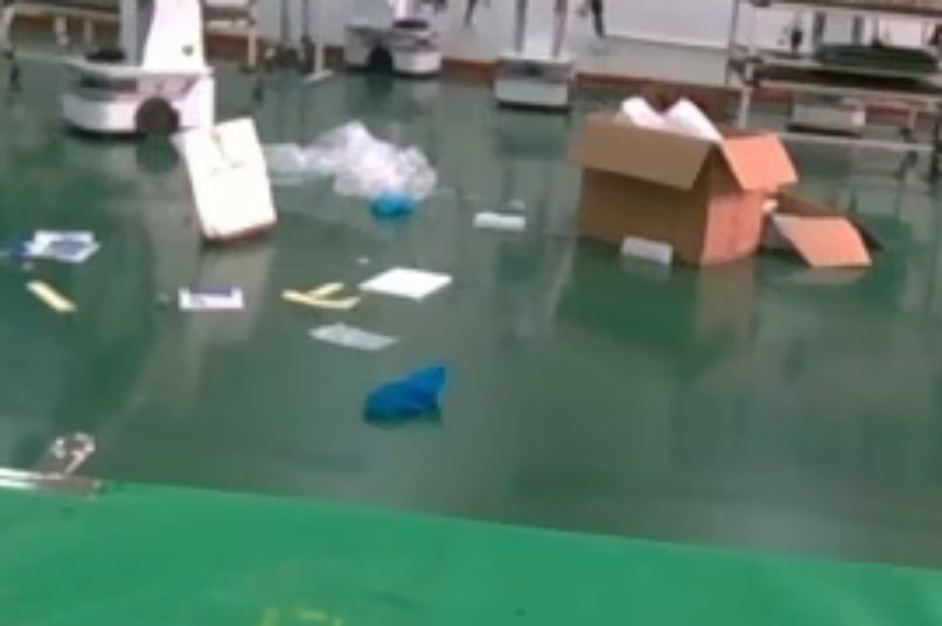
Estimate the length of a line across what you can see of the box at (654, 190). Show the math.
True size ≈ 60.3 cm
Opposite edges: (582, 183), (766, 203)
Size in pixels = √((766 − 582)² + (203 − 183)²) = 185 px
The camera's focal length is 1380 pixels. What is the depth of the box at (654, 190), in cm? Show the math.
Distance = focal length × true size / size in pixels = 1380 × 60.3 / 185 = 449.8 cm
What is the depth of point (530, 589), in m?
0.745
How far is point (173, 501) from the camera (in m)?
0.800
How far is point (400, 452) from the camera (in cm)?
284.6
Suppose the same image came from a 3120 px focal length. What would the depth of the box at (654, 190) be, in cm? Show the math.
Distance = focal length × true size / size in pixels = 3120 × 60.3 / 185 = 1017.0 cm
